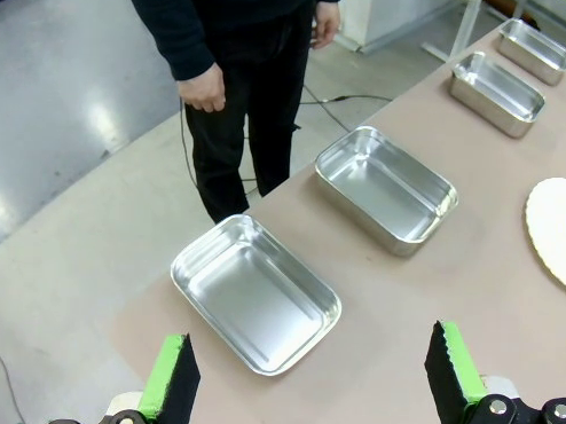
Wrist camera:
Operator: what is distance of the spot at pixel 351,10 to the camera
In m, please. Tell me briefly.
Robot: Looks like 2.06 m.
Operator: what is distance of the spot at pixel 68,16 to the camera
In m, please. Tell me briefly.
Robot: Looks like 2.54 m.
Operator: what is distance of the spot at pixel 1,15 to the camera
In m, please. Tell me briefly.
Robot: Looks like 2.69 m.
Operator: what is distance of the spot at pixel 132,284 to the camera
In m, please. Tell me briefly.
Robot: Looks like 1.47 m.
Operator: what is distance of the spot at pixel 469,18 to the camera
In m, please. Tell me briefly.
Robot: Looks like 1.29 m.
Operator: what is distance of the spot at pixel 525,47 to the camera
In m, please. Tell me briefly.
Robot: Looks like 0.77 m.
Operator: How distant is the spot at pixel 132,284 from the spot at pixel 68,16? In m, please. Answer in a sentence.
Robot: I get 2.26 m.
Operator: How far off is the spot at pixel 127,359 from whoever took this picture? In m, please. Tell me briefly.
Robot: Close to 0.46 m.
